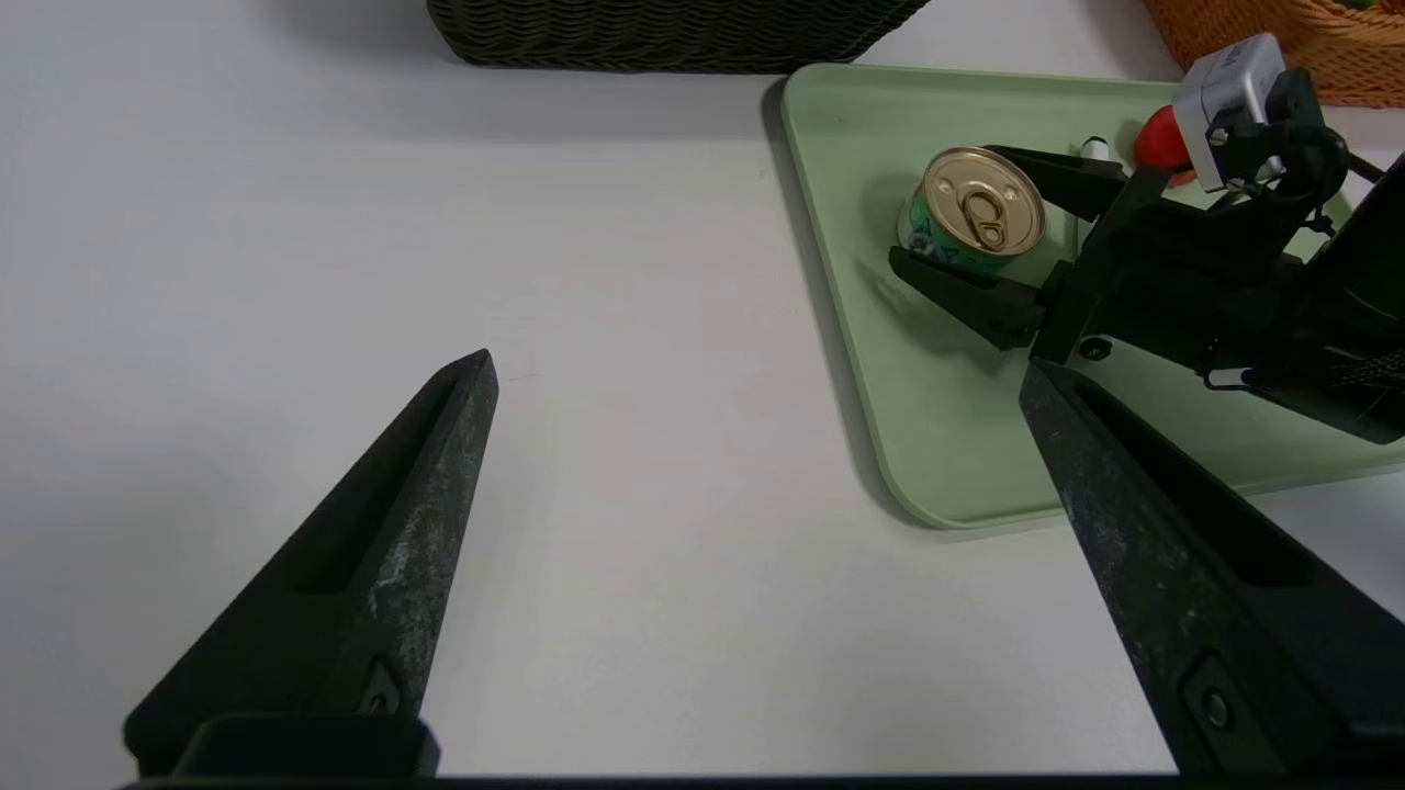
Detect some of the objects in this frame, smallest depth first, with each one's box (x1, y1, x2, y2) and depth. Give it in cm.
green tray: [783, 65, 1405, 529]; 32.9 cm
red ball: [1134, 105, 1190, 170]; 42.4 cm

